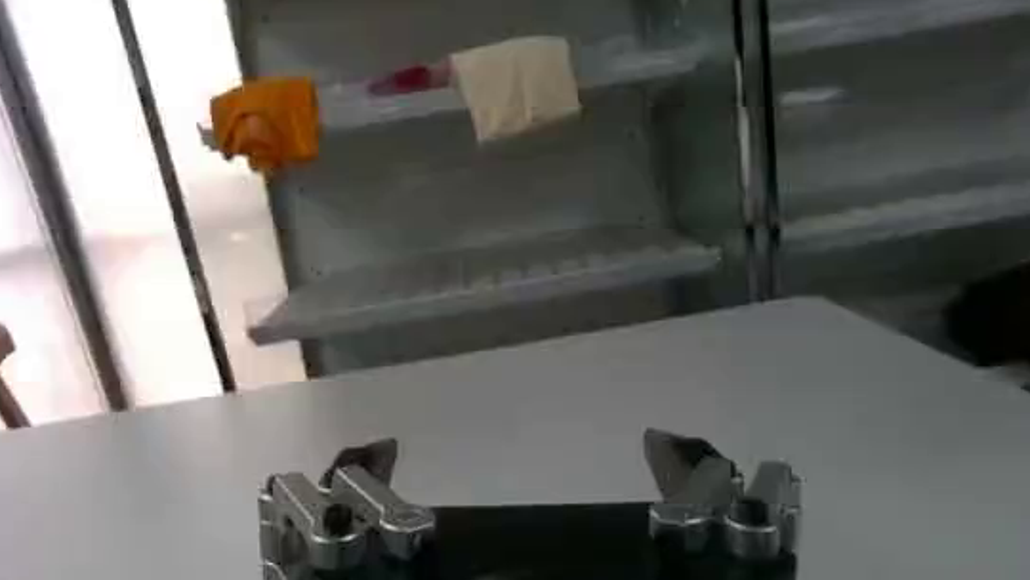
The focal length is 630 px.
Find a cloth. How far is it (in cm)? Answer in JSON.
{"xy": [515, 82], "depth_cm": 110.8}
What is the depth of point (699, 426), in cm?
43.1
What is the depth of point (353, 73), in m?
1.474
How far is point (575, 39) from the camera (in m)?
1.466
